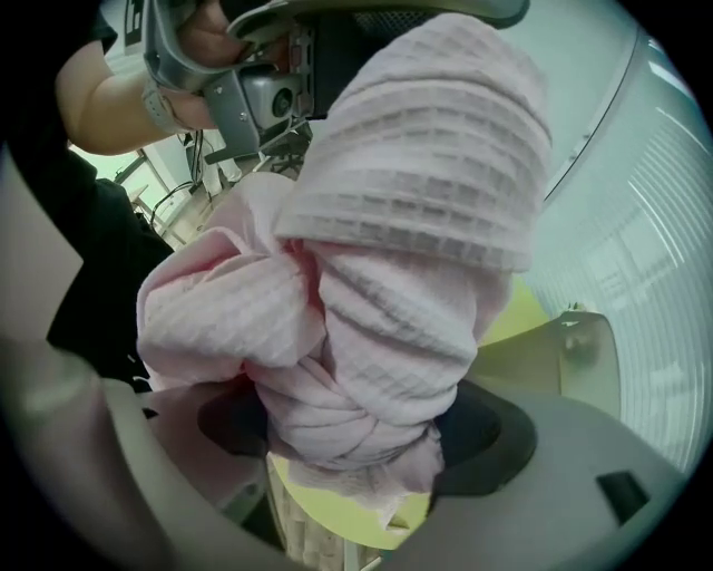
Q: Find out if the point at [276, 164] is farther than 10 ft from the camera
1: Yes 2: No
A: 2
Q: How far into the scene is the point at [242, 173], counting from the camera?
1: 5.5 ft 2: 2.6 ft
A: 1
Q: Please give distance of the point at [217, 166] from the point at [242, 173].
1: 1.1 ft 2: 1.8 ft
A: 1
Q: Can you tell how far the point at [217, 166] is from the camera?
1: 2.3 ft 2: 9.7 ft 3: 4.7 ft
A: 3
